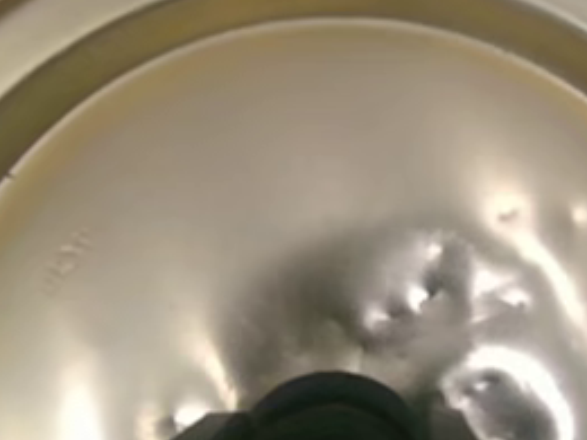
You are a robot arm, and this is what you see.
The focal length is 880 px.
What is the distance between the camera and point (531, 416)?
Answer: 5.6 inches
Tell me the distance from the viewpoint to point (190, 353).
Answer: 5.8 inches
I'd like to know the distance between point (319, 16) and point (531, 416).
Answer: 2.9 inches
How far does the camera sit from point (488, 28)?
Answer: 5.6 inches
Determine whether point (567, 16) is located at a distance greater than 3 inches from the camera.
Answer: yes
